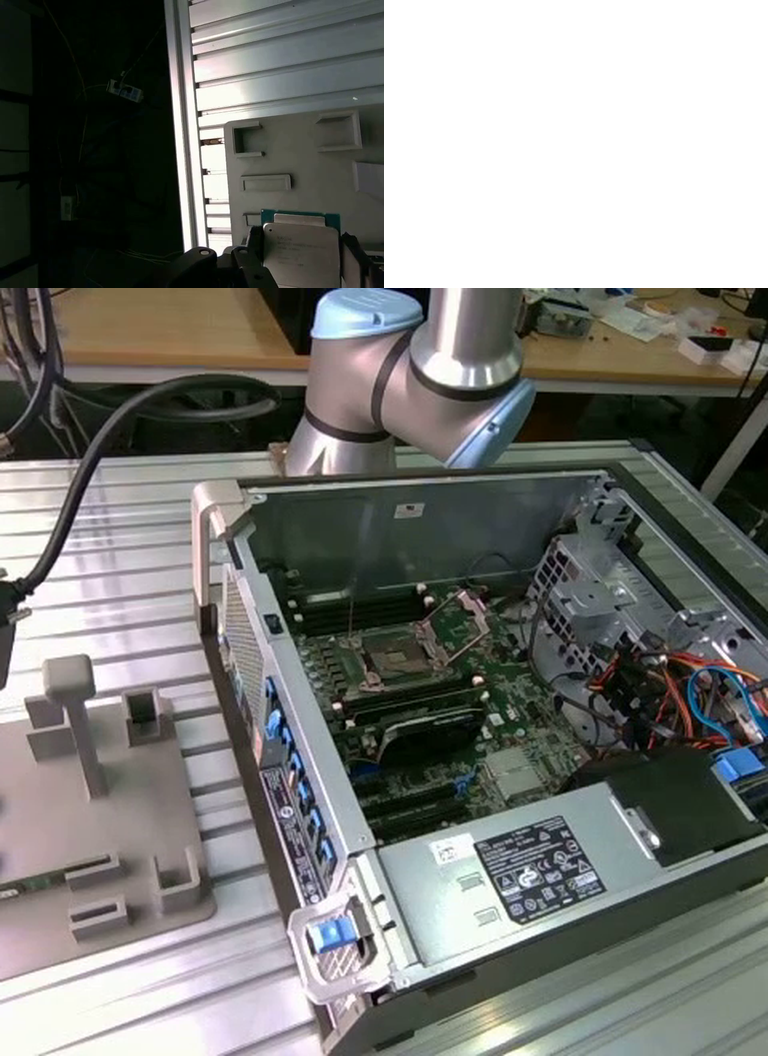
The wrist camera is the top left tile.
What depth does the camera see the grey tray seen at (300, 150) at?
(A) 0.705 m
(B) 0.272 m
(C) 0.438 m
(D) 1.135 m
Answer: B
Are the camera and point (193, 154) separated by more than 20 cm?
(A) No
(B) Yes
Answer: B
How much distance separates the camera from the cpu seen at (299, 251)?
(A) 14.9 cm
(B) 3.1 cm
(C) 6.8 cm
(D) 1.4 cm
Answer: A
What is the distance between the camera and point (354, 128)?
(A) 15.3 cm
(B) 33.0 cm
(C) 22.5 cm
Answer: C
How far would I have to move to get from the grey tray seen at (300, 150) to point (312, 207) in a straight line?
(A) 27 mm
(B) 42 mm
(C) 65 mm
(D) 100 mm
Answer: C
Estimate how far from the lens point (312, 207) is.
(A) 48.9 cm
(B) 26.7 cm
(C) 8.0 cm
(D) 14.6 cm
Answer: B
